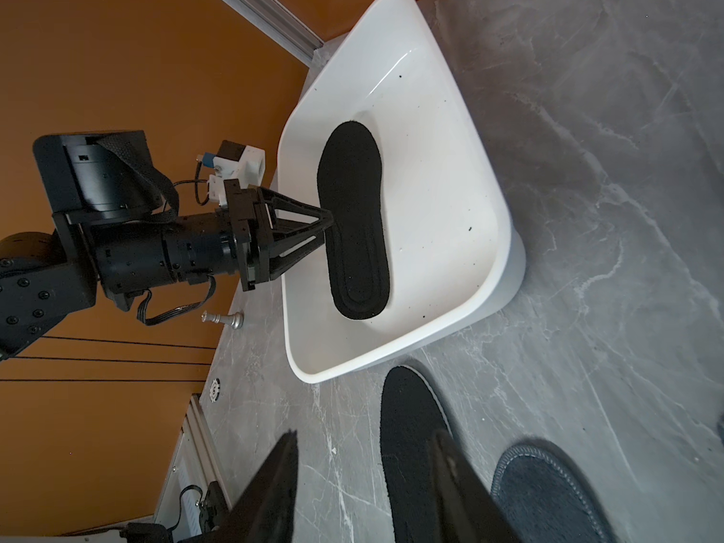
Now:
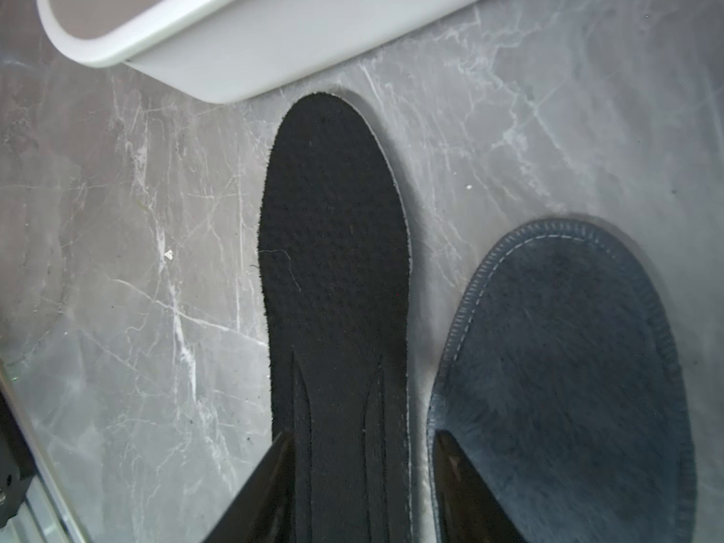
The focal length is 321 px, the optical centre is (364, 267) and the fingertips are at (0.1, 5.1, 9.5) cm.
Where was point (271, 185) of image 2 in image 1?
[384, 413]
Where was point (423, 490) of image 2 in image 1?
out of view
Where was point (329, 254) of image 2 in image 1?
[417, 457]
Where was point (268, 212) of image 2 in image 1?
[384, 430]
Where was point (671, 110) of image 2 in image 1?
[570, 382]
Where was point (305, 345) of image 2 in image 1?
[411, 518]
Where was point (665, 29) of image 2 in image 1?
[556, 339]
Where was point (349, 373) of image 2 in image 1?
[437, 539]
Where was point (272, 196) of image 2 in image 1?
[385, 420]
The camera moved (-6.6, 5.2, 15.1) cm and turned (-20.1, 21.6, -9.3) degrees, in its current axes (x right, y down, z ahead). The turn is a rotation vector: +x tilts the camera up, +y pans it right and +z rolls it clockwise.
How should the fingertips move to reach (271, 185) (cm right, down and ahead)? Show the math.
Same point in image 1: (384, 413)
Lens distortion: small, but non-square pixels can throw off triangulation
Depth ≈ 16.7 cm
Right of the camera ≈ -4.8 cm
Down from the camera ≈ -4.0 cm
Offset = (right, down, depth) - fingertips = (-4.8, -4.0, 16.7) - (0.1, 5.1, 9.5) = (-4.9, -9.1, 7.2) cm
If I closed now, would that point be between the fingertips? no
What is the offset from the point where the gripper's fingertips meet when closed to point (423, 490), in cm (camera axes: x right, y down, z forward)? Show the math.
Same point in image 1: out of view, so can't triangulate
Depth ≈ 13.9 cm
Right of the camera ≈ 2.6 cm
Down from the camera ≈ 9.1 cm
Offset = (right, down, depth) - fingertips = (2.6, 9.1, 13.9) - (0.1, 5.1, 9.5) = (2.5, 4.0, 4.4) cm
If I closed now, would that point be between the fingertips? no
